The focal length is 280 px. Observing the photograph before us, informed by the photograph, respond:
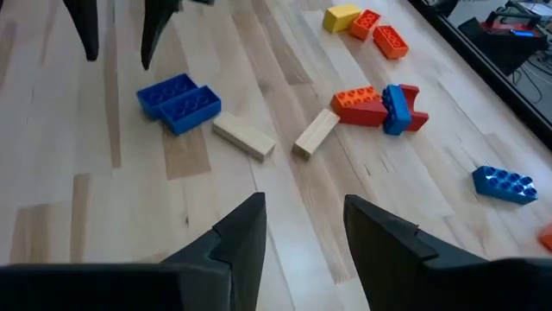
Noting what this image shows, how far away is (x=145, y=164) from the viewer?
0.299m

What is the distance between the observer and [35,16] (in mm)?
396

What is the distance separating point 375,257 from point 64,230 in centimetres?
28.5

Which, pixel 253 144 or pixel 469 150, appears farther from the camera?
pixel 469 150

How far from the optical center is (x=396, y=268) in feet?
0.217

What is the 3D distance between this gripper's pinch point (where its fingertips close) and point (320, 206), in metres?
0.203

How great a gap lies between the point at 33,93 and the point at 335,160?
366 millimetres

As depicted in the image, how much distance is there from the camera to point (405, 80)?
0.455m

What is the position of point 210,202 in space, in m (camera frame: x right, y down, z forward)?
(-0.073, 0.049, 0.288)

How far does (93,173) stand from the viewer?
28.4 cm

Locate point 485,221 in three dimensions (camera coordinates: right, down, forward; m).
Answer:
(0.242, 0.079, 0.330)

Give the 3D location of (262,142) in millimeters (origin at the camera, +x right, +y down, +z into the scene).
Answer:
(-21, -14, 323)

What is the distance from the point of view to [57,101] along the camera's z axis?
0.324 metres

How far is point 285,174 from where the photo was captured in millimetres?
321

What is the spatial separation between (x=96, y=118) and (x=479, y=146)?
19.84 inches

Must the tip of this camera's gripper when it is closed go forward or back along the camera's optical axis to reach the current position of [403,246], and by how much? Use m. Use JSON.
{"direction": "back", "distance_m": 0.045}

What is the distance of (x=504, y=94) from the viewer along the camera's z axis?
18.35 inches

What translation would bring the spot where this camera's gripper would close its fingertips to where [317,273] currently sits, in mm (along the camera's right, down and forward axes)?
(24, 94, 157)

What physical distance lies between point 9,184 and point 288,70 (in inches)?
13.73

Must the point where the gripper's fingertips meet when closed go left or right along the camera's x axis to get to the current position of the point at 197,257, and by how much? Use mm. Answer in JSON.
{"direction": "left", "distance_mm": 28}

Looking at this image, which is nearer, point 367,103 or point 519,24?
point 367,103

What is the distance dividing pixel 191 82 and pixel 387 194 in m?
0.272

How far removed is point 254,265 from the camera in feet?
0.277

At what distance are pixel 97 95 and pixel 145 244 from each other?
0.202 meters

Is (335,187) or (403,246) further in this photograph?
(335,187)

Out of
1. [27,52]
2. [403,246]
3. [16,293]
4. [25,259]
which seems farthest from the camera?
[27,52]

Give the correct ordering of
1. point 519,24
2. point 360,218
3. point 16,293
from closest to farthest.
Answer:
point 16,293 → point 360,218 → point 519,24
